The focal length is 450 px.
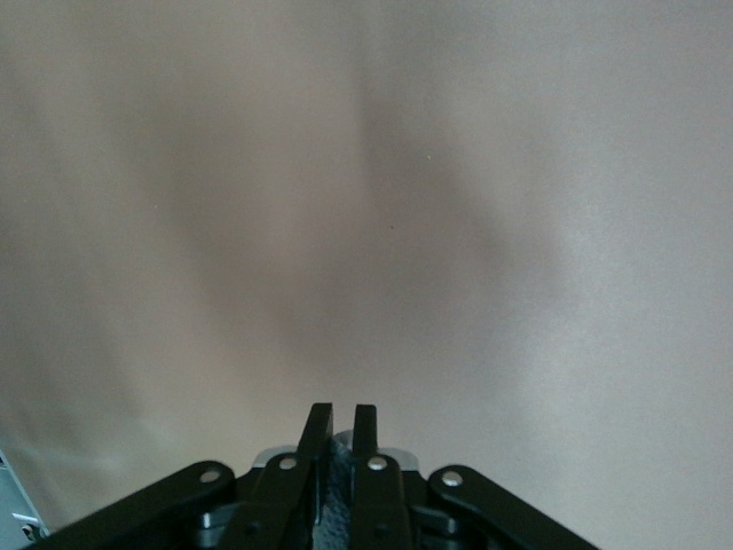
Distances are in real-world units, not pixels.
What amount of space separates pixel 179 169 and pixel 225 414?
26.6 centimetres

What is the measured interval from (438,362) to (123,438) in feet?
1.408

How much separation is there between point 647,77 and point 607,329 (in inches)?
6.82

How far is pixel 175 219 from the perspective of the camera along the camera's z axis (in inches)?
15.67

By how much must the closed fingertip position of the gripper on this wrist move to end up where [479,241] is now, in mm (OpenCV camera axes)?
(92, -91, 167)

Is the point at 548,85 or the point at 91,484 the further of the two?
the point at 91,484

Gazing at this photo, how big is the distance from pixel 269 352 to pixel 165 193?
17.4 centimetres

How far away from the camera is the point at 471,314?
0.357 m

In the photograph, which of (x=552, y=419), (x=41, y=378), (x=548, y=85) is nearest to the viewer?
(x=548, y=85)

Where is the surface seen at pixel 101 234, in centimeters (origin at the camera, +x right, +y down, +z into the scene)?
(-26.2, -4.4, 42.9)

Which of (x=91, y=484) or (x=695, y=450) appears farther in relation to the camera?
(x=91, y=484)

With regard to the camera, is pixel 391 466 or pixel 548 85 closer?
pixel 391 466

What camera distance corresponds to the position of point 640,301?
0.317m

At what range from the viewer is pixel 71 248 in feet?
1.467

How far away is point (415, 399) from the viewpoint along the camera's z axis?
40.6 centimetres

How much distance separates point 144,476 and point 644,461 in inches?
22.70

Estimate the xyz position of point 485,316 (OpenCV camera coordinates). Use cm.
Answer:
(9.2, 2.9, 35.5)

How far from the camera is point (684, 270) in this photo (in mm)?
301

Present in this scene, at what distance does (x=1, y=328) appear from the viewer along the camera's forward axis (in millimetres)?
535

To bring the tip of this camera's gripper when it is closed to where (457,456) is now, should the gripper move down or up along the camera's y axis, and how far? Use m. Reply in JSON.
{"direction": "down", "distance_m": 0.105}

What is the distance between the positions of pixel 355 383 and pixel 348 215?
16.2 cm

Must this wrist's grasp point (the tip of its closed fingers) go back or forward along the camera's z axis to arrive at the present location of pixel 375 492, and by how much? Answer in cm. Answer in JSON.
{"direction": "back", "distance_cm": 6.1}

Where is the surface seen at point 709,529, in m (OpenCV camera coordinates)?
(0.287, 0.212, 0.374)

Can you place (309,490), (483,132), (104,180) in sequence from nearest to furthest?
(309,490) < (483,132) < (104,180)

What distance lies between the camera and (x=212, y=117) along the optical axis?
0.349 meters

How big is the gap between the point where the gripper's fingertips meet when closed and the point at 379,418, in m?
0.272

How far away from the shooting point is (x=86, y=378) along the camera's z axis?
20.78 inches
